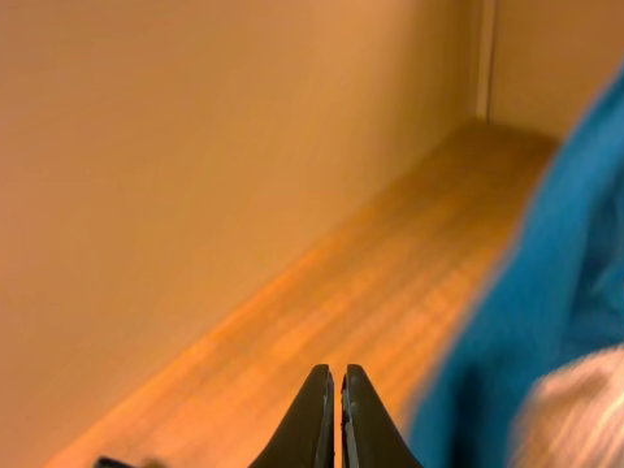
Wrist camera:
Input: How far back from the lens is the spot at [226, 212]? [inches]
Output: About 30.2 in.
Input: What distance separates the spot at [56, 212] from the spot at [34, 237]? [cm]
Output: About 4.3 cm.
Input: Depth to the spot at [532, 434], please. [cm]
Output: About 56.2 cm.
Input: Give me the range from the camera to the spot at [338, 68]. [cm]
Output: About 78.1 cm.
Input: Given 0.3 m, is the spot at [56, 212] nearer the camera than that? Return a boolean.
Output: False
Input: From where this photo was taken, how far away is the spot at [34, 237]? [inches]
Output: About 23.1 in.
